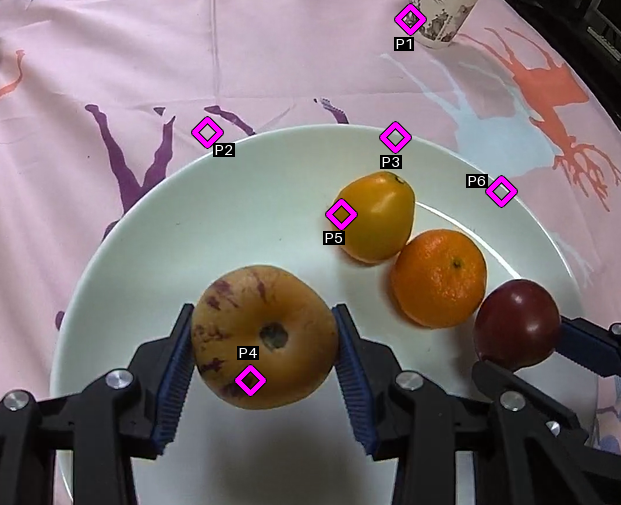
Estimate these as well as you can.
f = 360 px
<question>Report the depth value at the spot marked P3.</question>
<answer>17.9 cm from the camera.</answer>
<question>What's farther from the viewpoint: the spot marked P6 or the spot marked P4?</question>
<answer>The spot marked P6.</answer>
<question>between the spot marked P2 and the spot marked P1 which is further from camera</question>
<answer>The spot marked P1 lies farther out.</answer>
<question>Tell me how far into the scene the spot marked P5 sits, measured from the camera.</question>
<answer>Its depth is about 15.8 cm.</answer>
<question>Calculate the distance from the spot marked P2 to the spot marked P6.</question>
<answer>Roughly 17.8 cm.</answer>
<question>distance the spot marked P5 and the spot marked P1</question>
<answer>24.9 cm or so.</answer>
